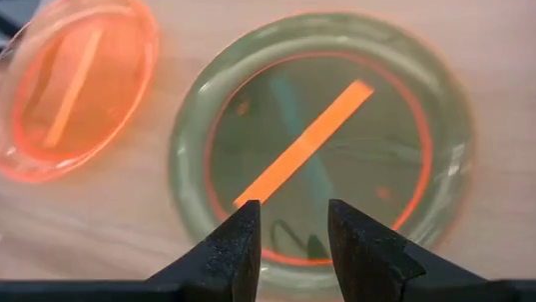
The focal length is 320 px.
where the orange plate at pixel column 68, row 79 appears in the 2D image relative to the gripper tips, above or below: above
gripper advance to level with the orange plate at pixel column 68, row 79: 16.0 cm
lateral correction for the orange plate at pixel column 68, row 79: left
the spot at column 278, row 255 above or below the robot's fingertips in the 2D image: below
